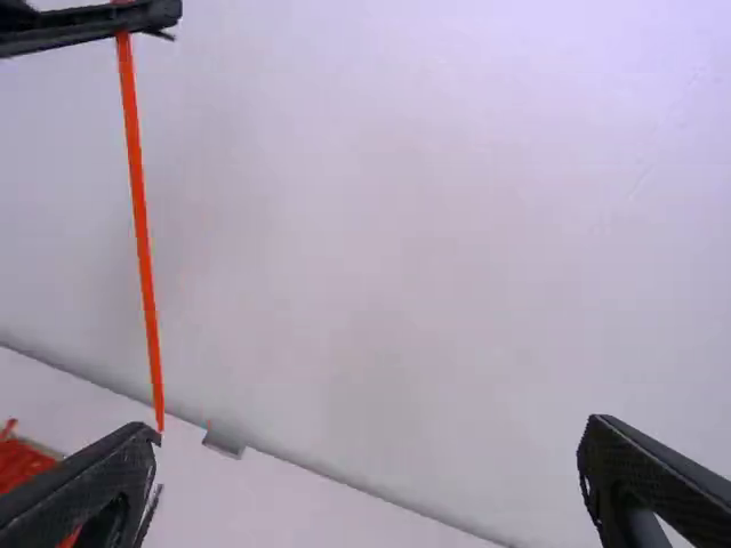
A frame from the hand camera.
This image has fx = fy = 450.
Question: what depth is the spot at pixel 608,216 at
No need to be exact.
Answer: Approximately 21 inches.

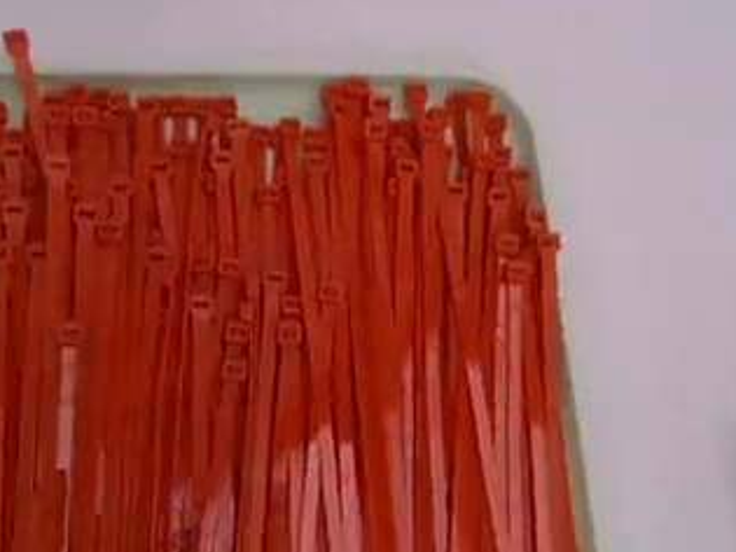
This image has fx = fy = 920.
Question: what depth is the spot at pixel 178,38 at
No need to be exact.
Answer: Approximately 15 inches.

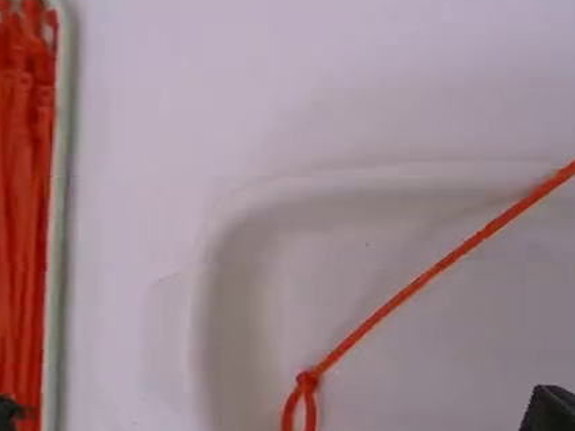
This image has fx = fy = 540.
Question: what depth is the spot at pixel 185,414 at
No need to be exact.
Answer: Approximately 9 inches.

